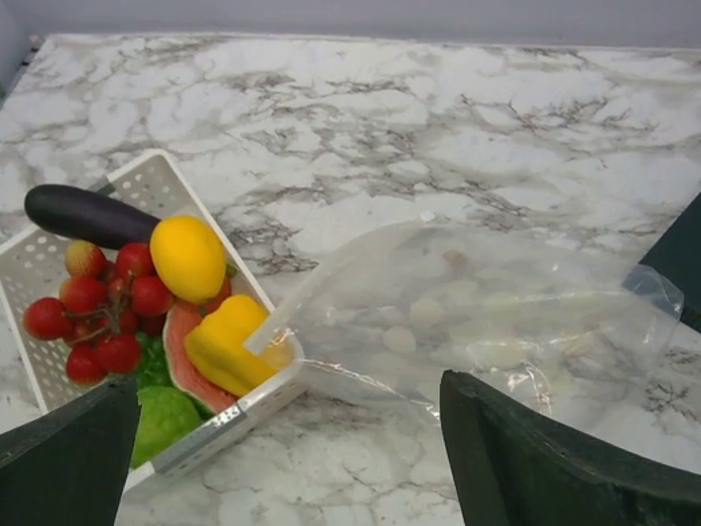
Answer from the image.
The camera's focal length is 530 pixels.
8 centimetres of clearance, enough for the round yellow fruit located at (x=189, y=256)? Yes
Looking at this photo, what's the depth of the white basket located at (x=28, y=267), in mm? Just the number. 545
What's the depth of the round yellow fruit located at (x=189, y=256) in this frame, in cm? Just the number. 45.9
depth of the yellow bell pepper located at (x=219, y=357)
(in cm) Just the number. 43.8
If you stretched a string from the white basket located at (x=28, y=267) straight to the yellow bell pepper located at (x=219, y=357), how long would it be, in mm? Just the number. 258
